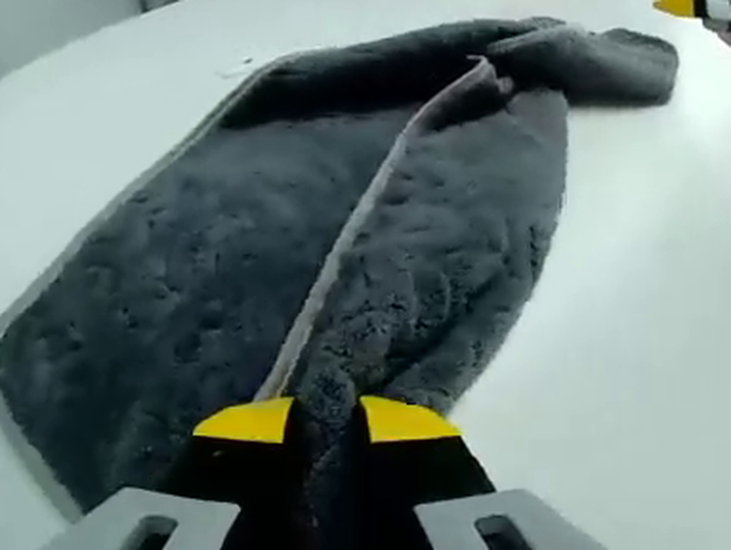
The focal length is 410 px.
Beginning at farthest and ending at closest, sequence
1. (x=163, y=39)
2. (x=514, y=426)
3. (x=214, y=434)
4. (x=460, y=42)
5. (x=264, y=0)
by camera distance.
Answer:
(x=264, y=0) → (x=163, y=39) → (x=460, y=42) → (x=514, y=426) → (x=214, y=434)

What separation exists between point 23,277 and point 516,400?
0.262m

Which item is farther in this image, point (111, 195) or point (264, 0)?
point (264, 0)

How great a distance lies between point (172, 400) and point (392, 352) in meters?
0.074

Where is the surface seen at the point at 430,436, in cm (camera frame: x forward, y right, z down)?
(9.3, 1.6, 4.0)

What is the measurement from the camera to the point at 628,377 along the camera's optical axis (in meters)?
0.136

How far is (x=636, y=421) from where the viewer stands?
124mm

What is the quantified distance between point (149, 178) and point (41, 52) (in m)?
2.434

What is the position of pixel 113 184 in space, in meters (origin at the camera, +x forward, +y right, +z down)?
(0.230, -0.170, -0.057)

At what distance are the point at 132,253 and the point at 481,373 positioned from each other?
0.157 metres

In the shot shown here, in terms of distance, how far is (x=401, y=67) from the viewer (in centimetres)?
24.7

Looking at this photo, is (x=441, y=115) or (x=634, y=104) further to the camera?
(x=634, y=104)

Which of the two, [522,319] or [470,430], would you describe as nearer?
[470,430]

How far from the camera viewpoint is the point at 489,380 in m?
0.142

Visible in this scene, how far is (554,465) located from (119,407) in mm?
150

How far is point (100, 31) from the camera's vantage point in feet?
2.022

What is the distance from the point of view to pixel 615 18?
504 millimetres

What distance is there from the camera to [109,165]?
24.8 cm

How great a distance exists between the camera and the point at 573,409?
0.132 meters

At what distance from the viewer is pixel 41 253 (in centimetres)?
19.0

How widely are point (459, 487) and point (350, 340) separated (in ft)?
0.213

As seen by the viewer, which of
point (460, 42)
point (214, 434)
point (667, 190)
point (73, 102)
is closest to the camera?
point (214, 434)

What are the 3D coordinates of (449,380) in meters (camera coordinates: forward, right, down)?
(0.132, 0.029, 0.036)
